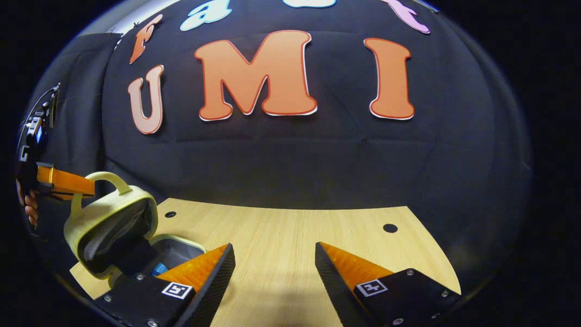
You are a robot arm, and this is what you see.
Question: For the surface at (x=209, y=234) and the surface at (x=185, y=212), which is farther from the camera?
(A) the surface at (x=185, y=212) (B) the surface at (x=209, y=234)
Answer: (A)

